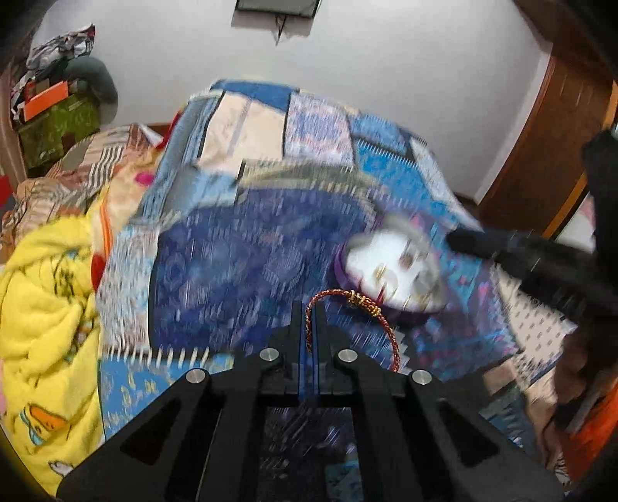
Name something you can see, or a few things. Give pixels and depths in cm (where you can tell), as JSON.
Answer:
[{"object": "box", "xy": [398, 270], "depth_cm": 19.0}, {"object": "yellow blanket", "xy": [46, 309]}, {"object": "wooden door", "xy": [548, 146]}, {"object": "red braided bangle", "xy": [388, 328]}]

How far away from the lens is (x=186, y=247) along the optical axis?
0.17 meters

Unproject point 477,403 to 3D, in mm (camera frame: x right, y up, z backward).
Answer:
(152, -141, -140)

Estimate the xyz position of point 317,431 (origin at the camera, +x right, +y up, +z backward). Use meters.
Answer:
(0.004, -0.108, -0.110)

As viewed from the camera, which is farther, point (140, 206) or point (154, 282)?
point (140, 206)

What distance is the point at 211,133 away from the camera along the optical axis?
0.38 meters

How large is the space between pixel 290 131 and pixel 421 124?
4.204 ft

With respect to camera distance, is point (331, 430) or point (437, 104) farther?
point (437, 104)

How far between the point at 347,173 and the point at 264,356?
35.6cm

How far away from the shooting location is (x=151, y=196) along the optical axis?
9.82 inches

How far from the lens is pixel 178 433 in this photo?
0.04 metres

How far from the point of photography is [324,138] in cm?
52.3

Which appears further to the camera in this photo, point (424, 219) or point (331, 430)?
point (424, 219)

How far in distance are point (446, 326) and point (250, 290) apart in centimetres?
18.5

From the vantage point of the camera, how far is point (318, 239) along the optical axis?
0.677 feet

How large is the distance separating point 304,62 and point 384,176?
97.4 cm

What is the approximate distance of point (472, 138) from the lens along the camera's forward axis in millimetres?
1400

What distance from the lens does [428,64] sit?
987mm
